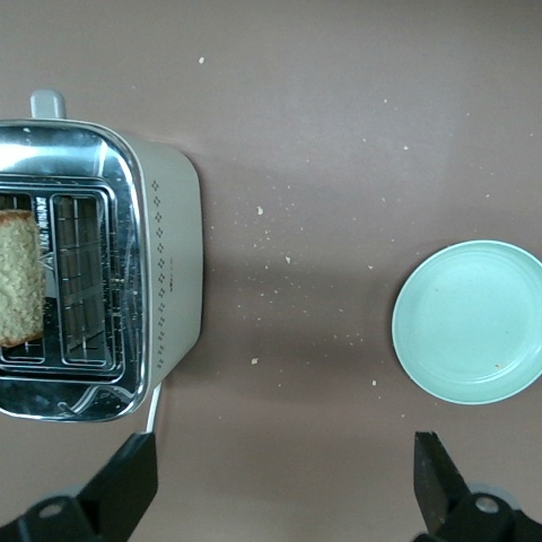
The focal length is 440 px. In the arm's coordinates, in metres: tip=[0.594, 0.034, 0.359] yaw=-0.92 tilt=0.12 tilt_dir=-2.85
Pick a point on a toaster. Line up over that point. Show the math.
Toaster: at (75, 272)
Going straight down, the gripper lands at: (318, 265)
Gap right in the picture ≈ -0.193 m
Gap up in the picture ≈ 0.029 m
Picture right, in the arm's axes = (cos(yaw), sin(yaw)) = (cos(-0.92), sin(-0.92)) = (0.606, -0.796)
Picture up, in the arm's axes = (-sin(yaw), cos(yaw)) = (0.796, 0.606)
Move = gap right × picture right + gap up × picture up = -0.193 × (0.606, -0.796) + 0.029 × (0.796, 0.606) = (-0.094, 0.171) m
Goal = tip + move = (0.594, 0.034) + (-0.094, 0.171) = (0.500, 0.205) m
Length of the move = √((-0.094)² + 0.171²) = 0.195 m
Lined up before moving (within 0.02 m)? 0.195 ≥ 0.02, so no
